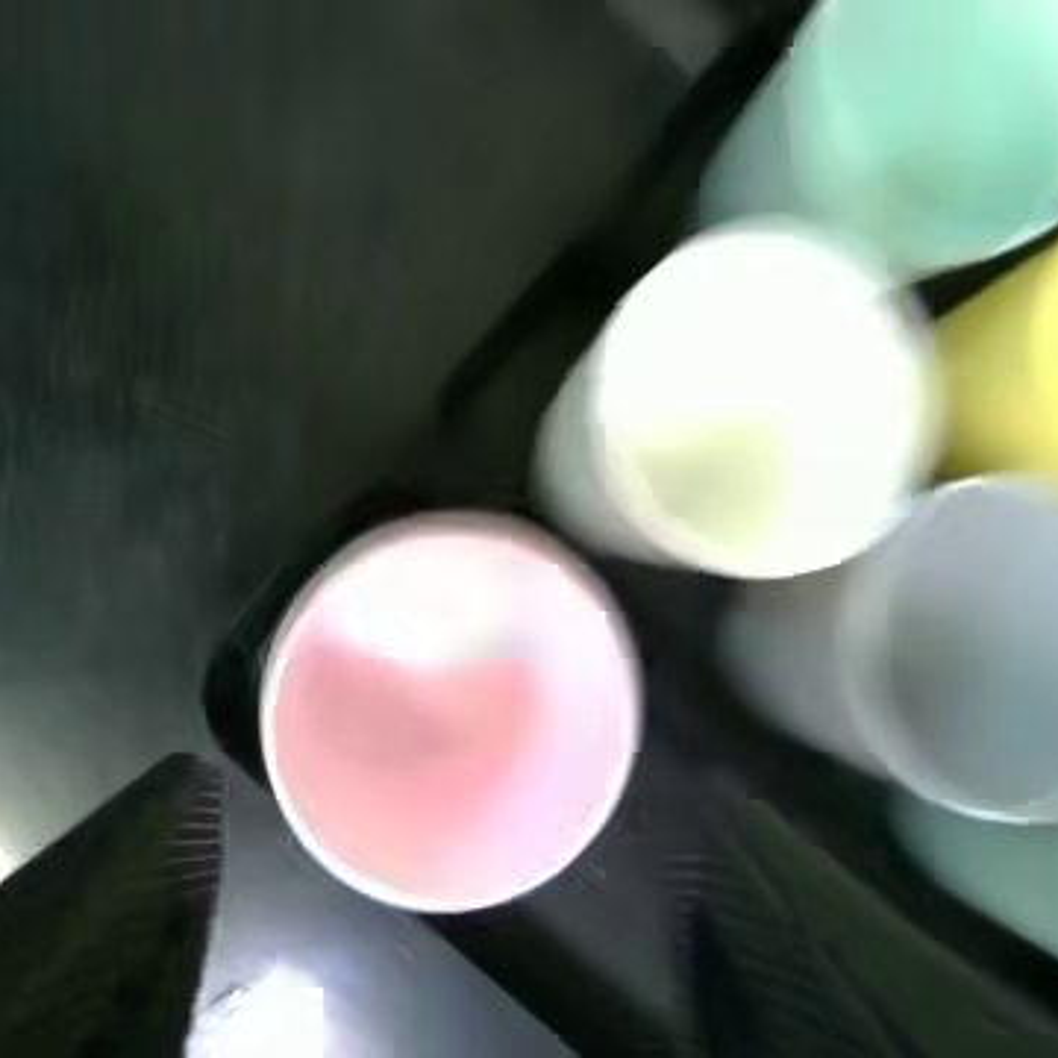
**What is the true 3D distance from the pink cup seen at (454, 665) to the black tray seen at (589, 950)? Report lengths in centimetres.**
approx. 13.0 cm

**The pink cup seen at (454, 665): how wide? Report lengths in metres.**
approx. 0.080 m

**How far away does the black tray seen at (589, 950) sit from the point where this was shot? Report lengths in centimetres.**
approx. 28.6 cm

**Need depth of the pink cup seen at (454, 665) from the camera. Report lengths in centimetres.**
approx. 21.1 cm

